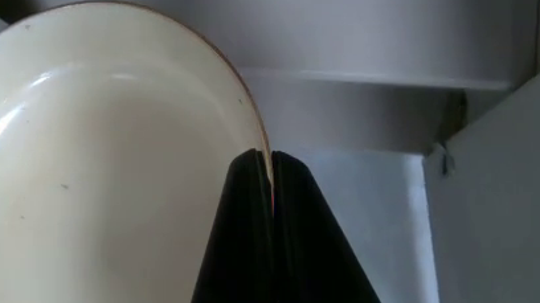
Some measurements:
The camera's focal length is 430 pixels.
closest to cam between the point at (363, 209) and the point at (93, 218)? Answer: point at (93, 218)
Which is the more faraway one, the point at (307, 114) or the point at (142, 180)? Answer: point at (307, 114)
Does the camera see the point at (379, 77) from a shorter distance than the point at (216, 136)? Return a boolean. Answer: False
Distance of the point at (396, 171) from the lens (cm)? Digits only. Answer: 64.7
